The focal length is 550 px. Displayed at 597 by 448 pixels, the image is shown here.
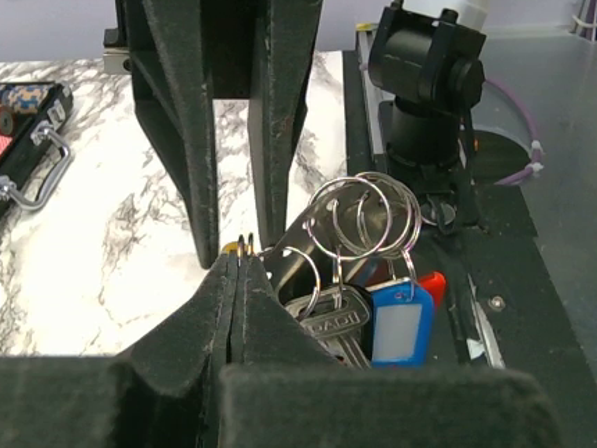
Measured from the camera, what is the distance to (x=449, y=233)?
46.1 centimetres

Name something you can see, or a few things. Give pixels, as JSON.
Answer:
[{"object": "silver key", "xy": [332, 321]}, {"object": "blue tag", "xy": [399, 321]}]

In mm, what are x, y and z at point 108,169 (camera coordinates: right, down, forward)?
(-196, -56, 548)

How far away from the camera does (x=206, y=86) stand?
0.490ft

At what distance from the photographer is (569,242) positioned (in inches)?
17.88

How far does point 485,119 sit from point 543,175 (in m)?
0.105

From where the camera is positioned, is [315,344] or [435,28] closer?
[315,344]

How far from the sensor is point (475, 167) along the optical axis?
0.532 meters

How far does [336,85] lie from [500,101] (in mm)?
187

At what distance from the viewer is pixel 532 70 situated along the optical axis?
66.2cm

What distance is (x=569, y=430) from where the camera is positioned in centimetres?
33.9

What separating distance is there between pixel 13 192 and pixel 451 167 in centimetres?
40.7

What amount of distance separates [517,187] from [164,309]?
32.9 cm

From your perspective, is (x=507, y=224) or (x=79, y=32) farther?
(x=79, y=32)

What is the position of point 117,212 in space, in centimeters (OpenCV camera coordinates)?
(-17.0, -1.1, 50.0)

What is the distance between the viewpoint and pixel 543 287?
419 millimetres

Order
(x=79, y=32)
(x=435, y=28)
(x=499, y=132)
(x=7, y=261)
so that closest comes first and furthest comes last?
(x=435, y=28), (x=7, y=261), (x=499, y=132), (x=79, y=32)

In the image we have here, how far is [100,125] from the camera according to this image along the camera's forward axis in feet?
2.010
